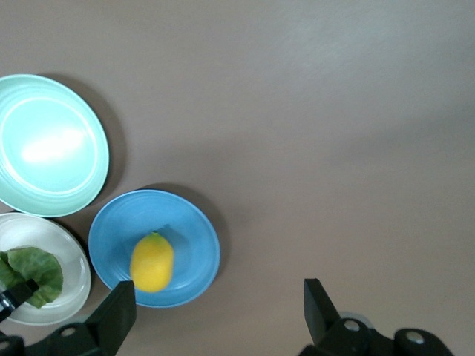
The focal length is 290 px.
(1) Moving sideways at a steady speed, the lemon would exit the picture quickest by heading which way, left or right?
a: left b: right
Solution: a
(2) If a perception system reported the lemon's side relative to the gripper in the camera view with left and right swapped by a bug, which side would it report, left or right?
a: left b: right
Solution: b
